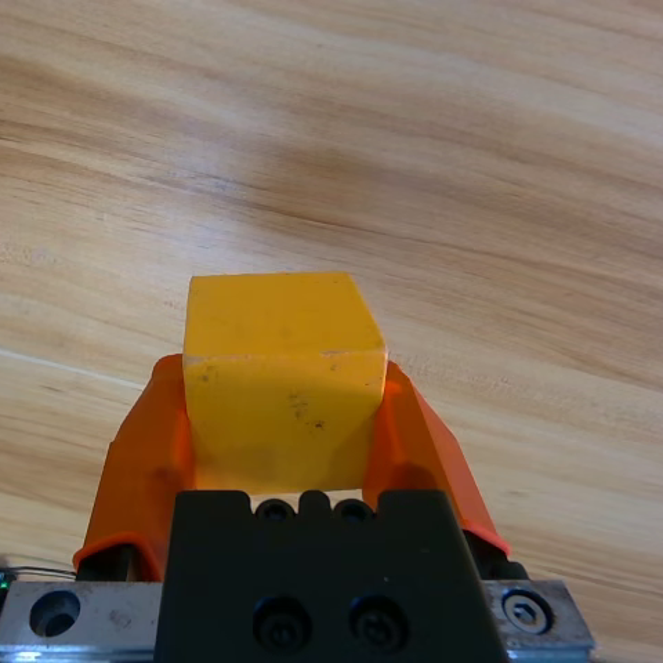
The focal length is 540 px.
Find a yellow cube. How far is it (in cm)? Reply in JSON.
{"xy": [285, 358], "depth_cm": 11.7}
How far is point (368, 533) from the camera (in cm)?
7.7
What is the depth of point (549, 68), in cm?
18.5
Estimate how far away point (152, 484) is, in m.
0.101
